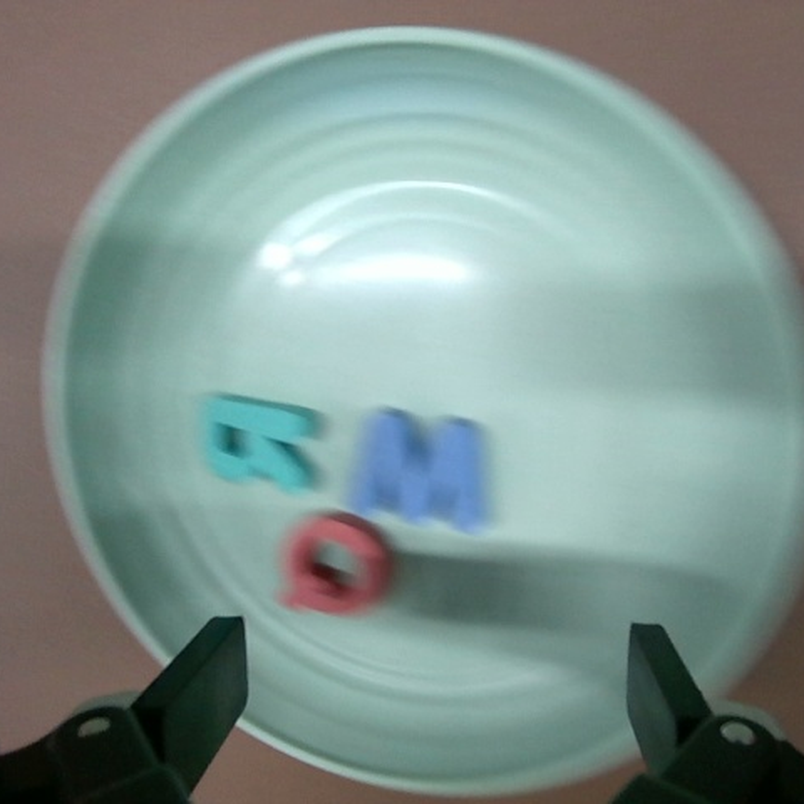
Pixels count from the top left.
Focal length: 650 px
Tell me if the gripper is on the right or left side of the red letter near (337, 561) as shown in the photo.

Right.

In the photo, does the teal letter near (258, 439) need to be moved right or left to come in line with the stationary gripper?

Right.

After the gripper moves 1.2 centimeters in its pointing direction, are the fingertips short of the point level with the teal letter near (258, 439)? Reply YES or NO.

YES.

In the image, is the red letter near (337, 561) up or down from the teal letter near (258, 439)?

Down.

